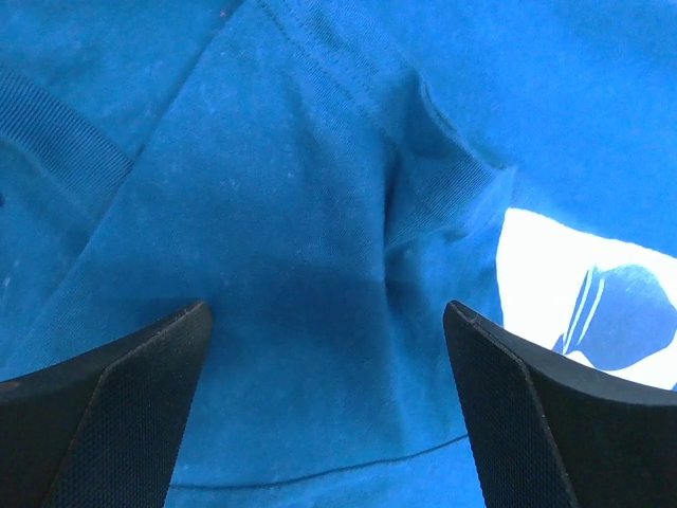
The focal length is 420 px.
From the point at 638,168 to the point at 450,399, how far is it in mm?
142

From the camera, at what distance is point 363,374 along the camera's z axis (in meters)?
0.173

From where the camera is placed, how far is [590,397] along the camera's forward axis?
0.064 metres

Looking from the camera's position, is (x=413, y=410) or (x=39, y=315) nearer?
(x=39, y=315)

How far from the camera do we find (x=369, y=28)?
0.149 meters

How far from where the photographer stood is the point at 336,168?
6.17 inches

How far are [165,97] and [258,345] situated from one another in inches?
3.69

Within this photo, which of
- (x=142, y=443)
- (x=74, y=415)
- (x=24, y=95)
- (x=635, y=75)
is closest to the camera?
(x=74, y=415)

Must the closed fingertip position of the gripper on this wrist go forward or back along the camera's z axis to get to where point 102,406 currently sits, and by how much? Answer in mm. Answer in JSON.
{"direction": "back", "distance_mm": 65}

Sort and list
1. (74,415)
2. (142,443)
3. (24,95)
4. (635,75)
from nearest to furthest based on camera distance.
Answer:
1. (74,415)
2. (142,443)
3. (24,95)
4. (635,75)

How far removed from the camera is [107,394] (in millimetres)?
87

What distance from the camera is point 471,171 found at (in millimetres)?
153

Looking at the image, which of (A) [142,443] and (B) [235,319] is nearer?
(A) [142,443]

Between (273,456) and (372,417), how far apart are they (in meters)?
0.044

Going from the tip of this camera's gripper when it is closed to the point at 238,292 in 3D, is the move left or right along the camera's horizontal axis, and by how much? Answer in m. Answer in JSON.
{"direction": "left", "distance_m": 0.032}

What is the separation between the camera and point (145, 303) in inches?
5.76

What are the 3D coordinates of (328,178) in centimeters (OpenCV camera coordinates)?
(-0.5, -3.0, 15.7)

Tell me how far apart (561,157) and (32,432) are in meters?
0.202

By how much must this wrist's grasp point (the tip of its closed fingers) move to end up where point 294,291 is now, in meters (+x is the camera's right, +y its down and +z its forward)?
(-0.012, -0.006, 0.012)

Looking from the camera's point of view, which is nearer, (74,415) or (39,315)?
(74,415)

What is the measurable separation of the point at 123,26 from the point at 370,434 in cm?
17.7

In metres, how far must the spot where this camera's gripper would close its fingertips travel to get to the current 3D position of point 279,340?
0.026

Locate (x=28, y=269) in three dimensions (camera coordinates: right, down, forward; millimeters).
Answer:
(-102, 3, 133)

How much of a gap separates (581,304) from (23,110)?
0.238 meters

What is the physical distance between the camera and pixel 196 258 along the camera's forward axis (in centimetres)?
14.8

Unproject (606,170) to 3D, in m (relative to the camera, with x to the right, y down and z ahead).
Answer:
(0.124, -0.041, 0.191)

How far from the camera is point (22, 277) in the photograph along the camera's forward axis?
13.3cm
